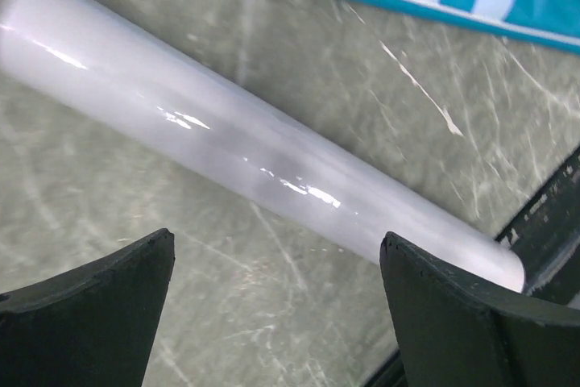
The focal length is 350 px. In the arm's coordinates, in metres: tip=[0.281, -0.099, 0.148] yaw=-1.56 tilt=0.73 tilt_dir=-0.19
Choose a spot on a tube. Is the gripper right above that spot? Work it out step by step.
Tube: pixel (68, 47)
Where the gripper would land: (259, 198)
Offset right in the image ≈ -0.105 m
Offset up in the image ≈ 0.088 m
Image right, in the arm's axes = (cos(yaw), sin(yaw)) = (cos(-1.56), sin(-1.56)) = (0.011, -1.000)
Image up, in the arm's axes = (-sin(yaw), cos(yaw)) = (1.000, 0.011)
Move = offset right · image right + offset up · image up = -0.105 · (0.011, -1.000) + 0.088 · (1.000, 0.011) = (0.087, 0.106) m
New position = tip + move = (0.281, -0.099) + (0.087, 0.106) = (0.368, 0.007) m
Distance to move = √(0.087² + 0.106²) = 0.137 m
Lined up (within 0.02 m)? 0.137 ≥ 0.02, so no
